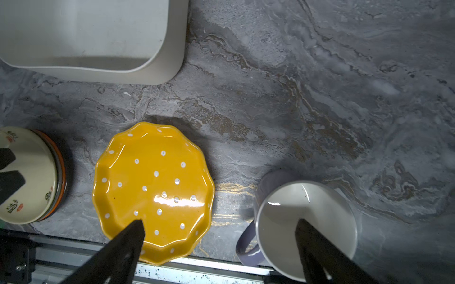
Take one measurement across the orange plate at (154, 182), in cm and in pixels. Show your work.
Real span: about 19.6 cm
Opposite edges: (102, 154), (208, 228)
Apparent span = sqrt((208 - 102)^2 + (228 - 154)^2) = 129 px
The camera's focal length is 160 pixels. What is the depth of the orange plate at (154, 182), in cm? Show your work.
Depth = focal length * real span / apparent span = 160 * 19.6 / 129 = 24.3 cm
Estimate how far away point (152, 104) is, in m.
0.27
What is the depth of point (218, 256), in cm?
24.5
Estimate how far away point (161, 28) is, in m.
0.26
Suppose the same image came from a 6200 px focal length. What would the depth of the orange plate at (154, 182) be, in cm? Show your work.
Depth = focal length * real span / apparent span = 6200 * 19.6 / 129 = 942.0 cm
